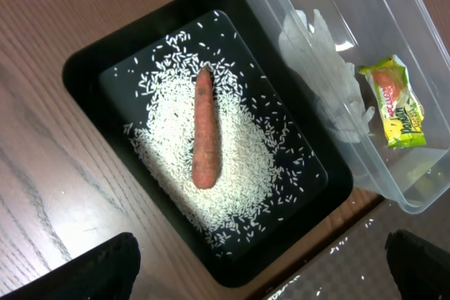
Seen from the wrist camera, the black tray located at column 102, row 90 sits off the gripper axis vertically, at 0.8 centimeters up.
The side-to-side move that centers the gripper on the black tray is 15.9 centimeters left.
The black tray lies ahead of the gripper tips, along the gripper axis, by 19.8 centimeters.
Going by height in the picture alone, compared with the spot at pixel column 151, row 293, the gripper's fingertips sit higher.
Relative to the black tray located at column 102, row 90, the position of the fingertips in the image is lower.
